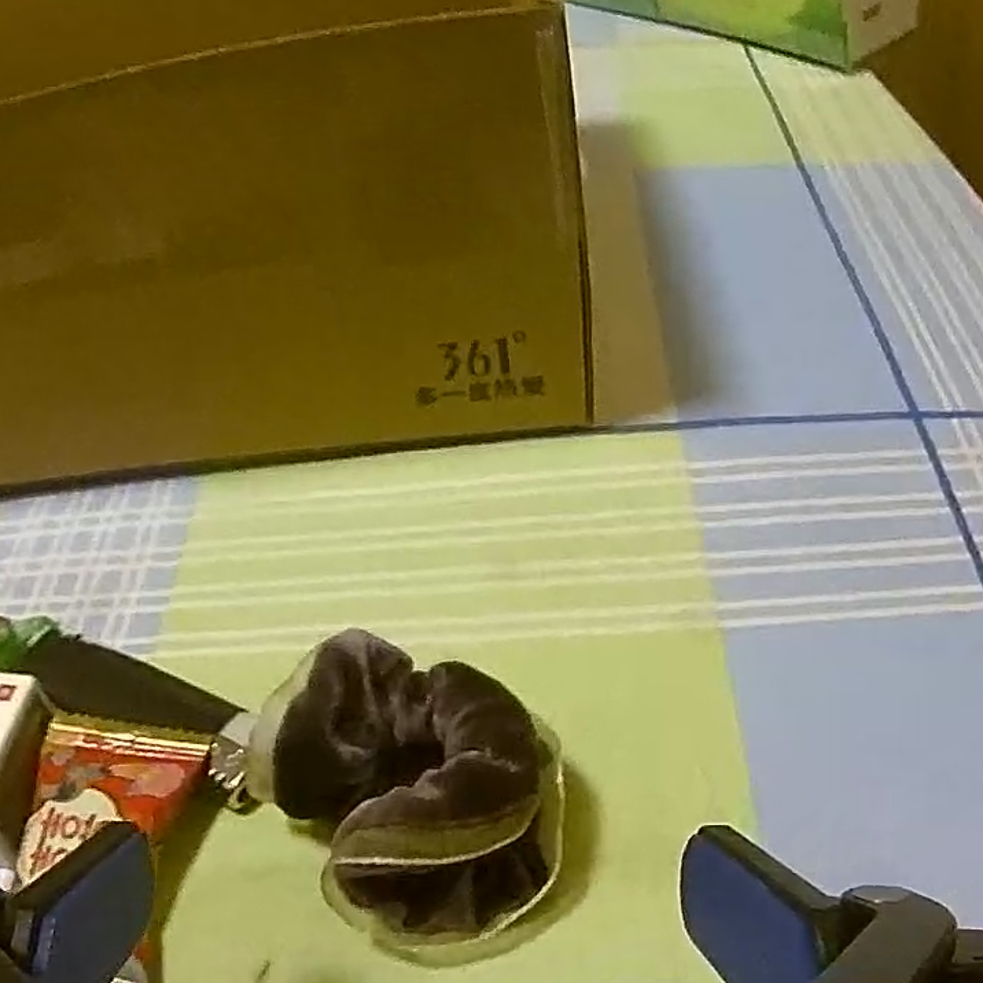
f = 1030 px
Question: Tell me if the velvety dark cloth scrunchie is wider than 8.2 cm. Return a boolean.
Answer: false

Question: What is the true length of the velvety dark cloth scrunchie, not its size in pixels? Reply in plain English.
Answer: Physically, the velvety dark cloth scrunchie is about 6.7 cm in length.

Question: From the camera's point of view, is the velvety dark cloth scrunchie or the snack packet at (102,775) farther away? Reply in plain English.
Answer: In this photo, of the snack packet at (102,775) and the velvety dark cloth scrunchie, the more distant one is the snack packet.

